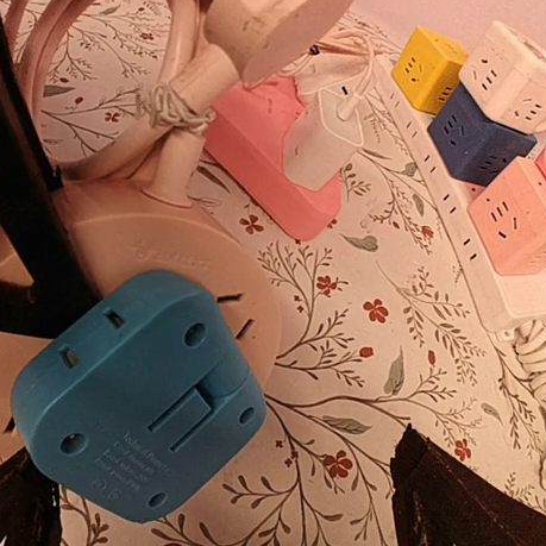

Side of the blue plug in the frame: left.
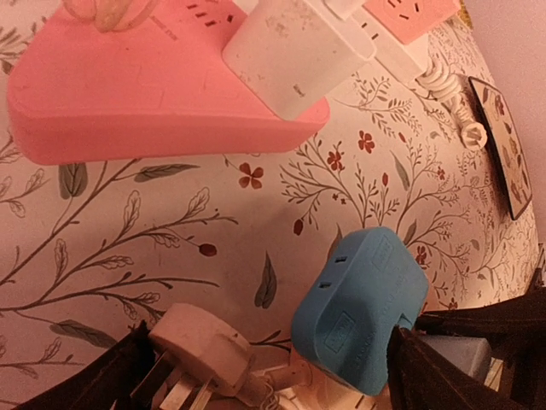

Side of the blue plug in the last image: right.
